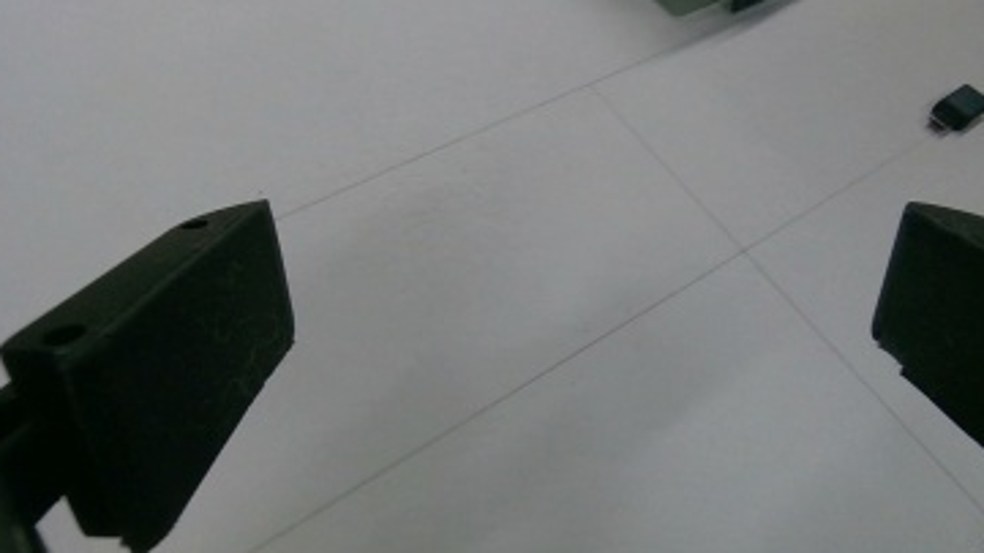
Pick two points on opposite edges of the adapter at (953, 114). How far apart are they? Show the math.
Physical size ≈ 2.2 cm
Edges: (940, 128), (977, 92)
Apparent size = √((977 - 940)² + (128 - 92)²) = 52 px
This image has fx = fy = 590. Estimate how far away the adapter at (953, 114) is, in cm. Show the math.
Distance from the camera = focal length × physical size / apparent size = 590 × 2.2 / 52 = 25.0 cm
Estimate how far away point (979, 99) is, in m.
0.24
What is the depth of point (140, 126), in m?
0.21
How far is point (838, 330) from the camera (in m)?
0.19
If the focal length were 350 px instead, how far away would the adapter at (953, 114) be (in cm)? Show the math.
Distance from the camera = focal length × physical size / apparent size = 350 × 2.2 / 52 = 14.8 cm
